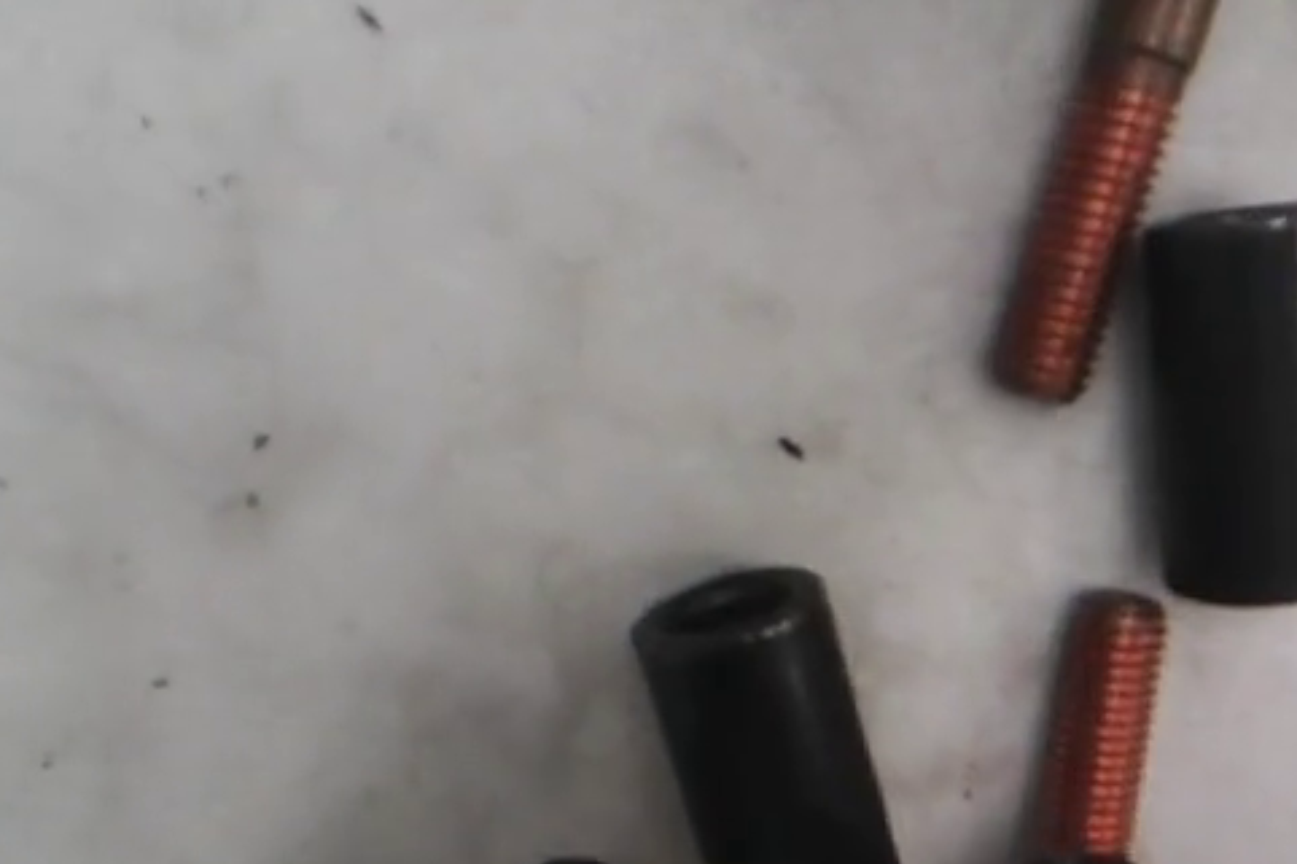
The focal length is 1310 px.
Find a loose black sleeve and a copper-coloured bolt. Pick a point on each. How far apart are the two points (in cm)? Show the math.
Loose black sleeve: at (773, 768), depth ≈ 11.8 cm
Copper-coloured bolt: at (1101, 733), depth ≈ 13.2 cm
Difference across the image ≈ 3.2 cm
Depth difference = 13.2 - 11.8 = 1.4 cm
Distance = sqrt(difference across the image^2 + depth difference^2) = sqrt(3.2^2 + 1.4^2) = 3.5 cm
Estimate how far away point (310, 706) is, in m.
0.122
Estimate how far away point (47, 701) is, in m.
0.117
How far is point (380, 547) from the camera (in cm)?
11.9
